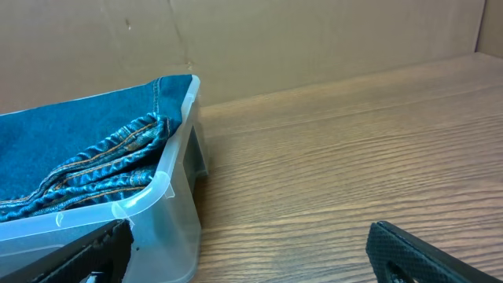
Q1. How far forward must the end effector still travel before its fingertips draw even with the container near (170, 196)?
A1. 9.1 centimetres ahead.

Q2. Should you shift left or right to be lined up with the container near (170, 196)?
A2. That's left.

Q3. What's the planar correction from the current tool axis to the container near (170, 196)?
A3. Move 6.3 centimetres left and 5.2 centimetres down.

